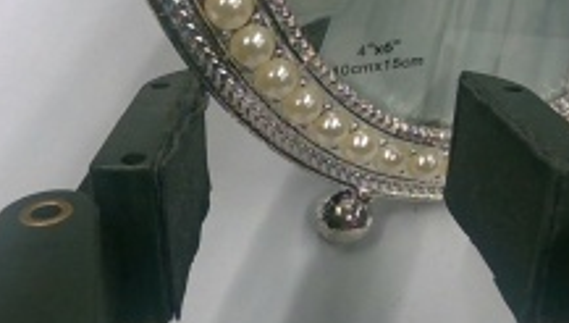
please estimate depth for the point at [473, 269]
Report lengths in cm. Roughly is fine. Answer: It's roughly 13 cm from the lens.
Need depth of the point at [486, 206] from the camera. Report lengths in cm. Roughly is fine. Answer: Close to 8 cm.
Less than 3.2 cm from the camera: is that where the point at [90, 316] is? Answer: no
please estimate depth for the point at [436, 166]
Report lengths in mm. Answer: Estimated at 111 mm.
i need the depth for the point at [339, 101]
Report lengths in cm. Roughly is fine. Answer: Depth: 10 cm.
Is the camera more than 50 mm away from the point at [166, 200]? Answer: yes
